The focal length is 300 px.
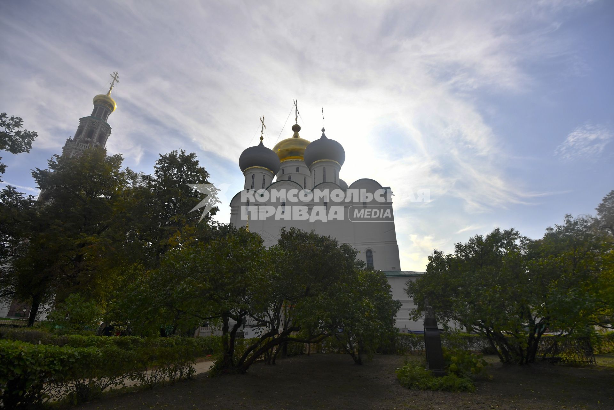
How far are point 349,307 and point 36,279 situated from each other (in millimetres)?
14705

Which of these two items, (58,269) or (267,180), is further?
(267,180)

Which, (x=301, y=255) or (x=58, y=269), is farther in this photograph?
(x=58, y=269)

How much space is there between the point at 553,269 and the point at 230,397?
8.40m

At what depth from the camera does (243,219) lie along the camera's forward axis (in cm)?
2802

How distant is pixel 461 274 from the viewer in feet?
33.4

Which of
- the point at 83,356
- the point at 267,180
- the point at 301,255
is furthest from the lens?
the point at 267,180

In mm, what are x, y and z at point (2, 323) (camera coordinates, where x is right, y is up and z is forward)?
(-16732, -6484, 16641)

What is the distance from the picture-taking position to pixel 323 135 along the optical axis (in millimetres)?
29594

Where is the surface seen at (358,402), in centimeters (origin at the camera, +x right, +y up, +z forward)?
(108, -412, 634)

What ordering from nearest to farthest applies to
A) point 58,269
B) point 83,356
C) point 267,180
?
point 83,356, point 58,269, point 267,180

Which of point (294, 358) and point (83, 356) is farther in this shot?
point (294, 358)

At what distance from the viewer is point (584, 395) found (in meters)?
6.39

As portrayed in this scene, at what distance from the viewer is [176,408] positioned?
575 centimetres

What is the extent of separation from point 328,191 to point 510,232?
17.5 metres

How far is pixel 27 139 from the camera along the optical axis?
1272 centimetres

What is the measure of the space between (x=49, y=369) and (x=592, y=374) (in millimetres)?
12500

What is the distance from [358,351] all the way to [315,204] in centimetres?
1734

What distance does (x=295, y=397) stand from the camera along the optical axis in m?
6.70

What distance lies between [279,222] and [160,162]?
529 inches

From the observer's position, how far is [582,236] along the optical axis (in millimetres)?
8344

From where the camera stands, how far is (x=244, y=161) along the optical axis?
98.5ft

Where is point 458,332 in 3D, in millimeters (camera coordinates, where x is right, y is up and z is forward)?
(4543, -3805, 9078)
